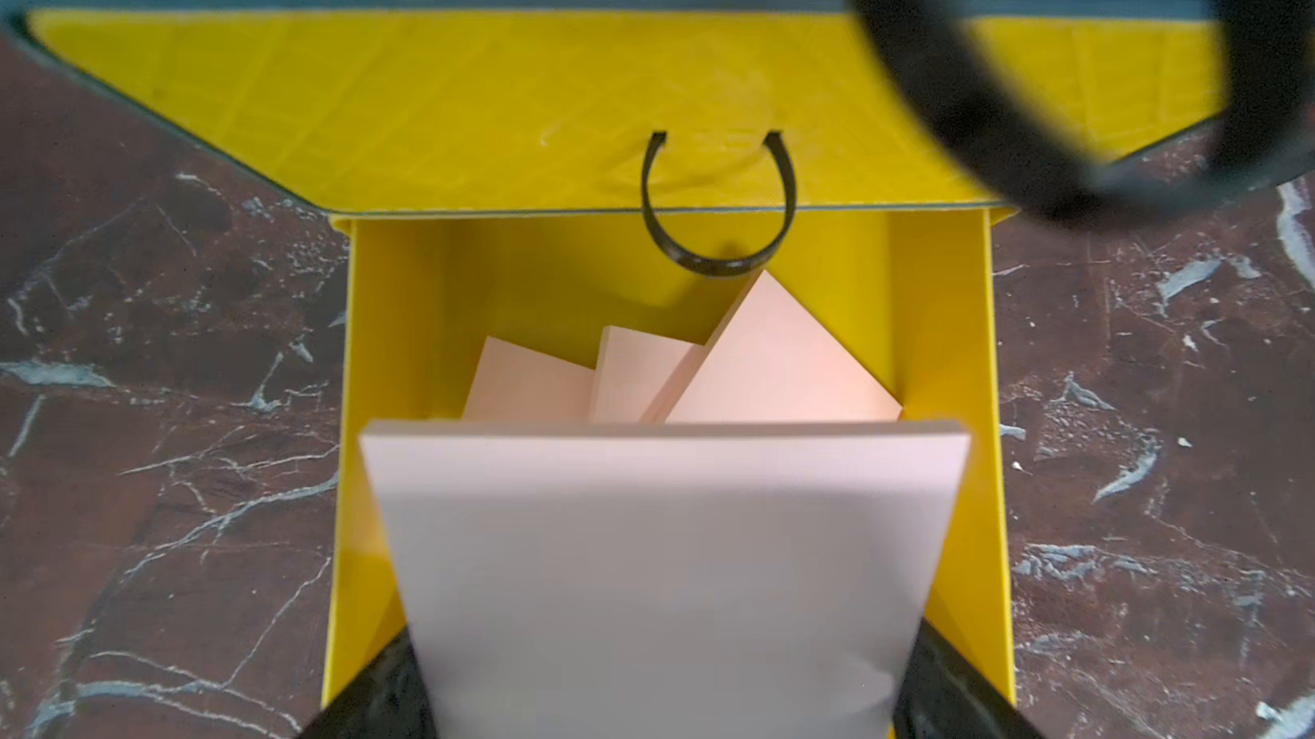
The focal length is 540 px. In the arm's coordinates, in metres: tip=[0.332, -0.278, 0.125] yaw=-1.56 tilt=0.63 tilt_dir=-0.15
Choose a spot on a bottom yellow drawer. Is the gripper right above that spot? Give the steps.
Bottom yellow drawer: pixel (889, 274)
Where the gripper would land: (662, 627)
Gap right in the image ≈ 0.103 m
Gap up in the image ≈ 0.086 m
Image right, in the arm's axes = (cos(yaw), sin(yaw)) = (cos(-1.56), sin(-1.56)) = (0.011, -1.000)
Image up, in the arm's axes = (-sin(yaw), cos(yaw)) = (1.000, 0.011)
Move = gap right · image right + gap up · image up = 0.103 · (0.011, -1.000) + 0.086 · (1.000, 0.011) = (0.087, -0.102) m
Target = tip + move = (0.332, -0.278) + (0.087, -0.102) = (0.419, -0.380) m
Length of the move = √(0.087² + (-0.102)²) = 0.134 m
Lined up (within 0.02 m)? 0.134 ≥ 0.02, so no
